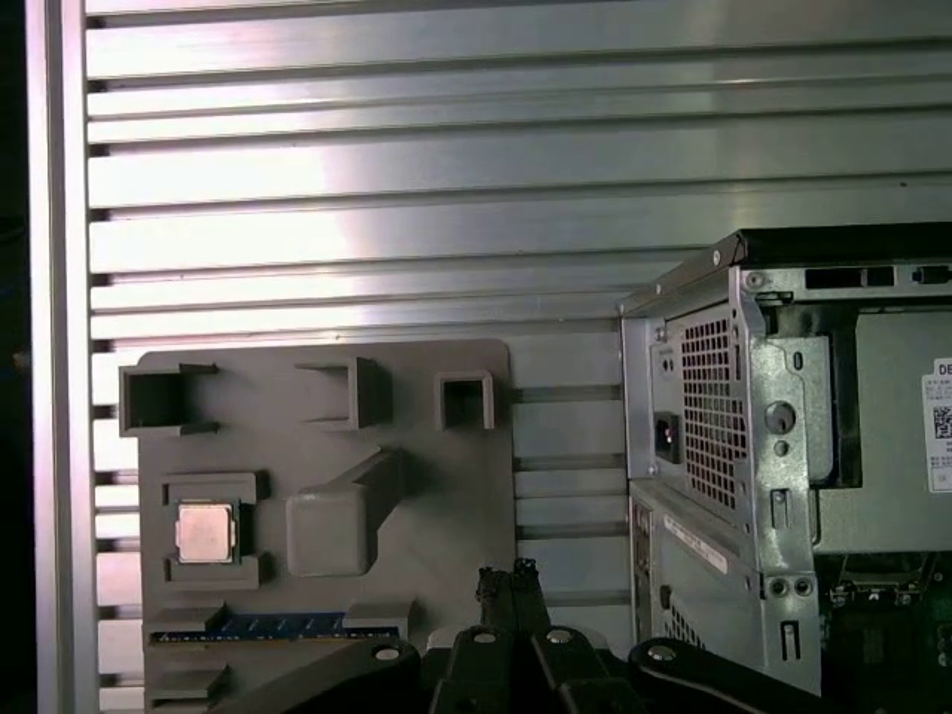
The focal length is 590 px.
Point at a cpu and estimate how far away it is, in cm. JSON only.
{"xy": [206, 530], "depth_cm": 32.8}
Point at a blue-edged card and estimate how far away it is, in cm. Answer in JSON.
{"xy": [255, 632], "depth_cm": 31.8}
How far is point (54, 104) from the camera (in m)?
0.36
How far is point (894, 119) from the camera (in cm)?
34.6
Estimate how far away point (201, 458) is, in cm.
34.4
